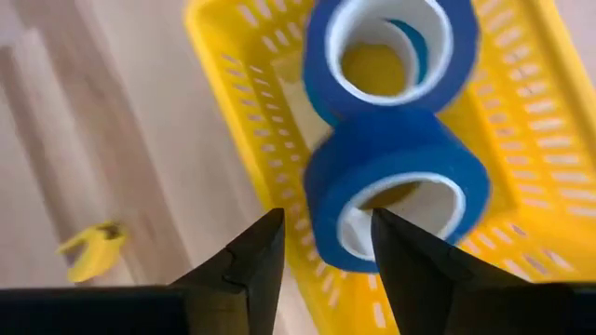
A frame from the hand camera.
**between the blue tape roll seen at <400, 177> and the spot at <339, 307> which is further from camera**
It would be the spot at <339, 307>.

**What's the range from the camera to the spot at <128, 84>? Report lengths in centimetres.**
About 18.5 cm.

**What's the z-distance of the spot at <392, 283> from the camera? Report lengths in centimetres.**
The depth is 8.8 cm.

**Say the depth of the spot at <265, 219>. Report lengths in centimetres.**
The camera is 9.5 cm from the spot at <265, 219>.

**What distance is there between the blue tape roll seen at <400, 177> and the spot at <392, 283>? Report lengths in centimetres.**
Just about 3.2 cm.

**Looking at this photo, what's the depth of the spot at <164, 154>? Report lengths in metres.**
Maybe 0.184 m.

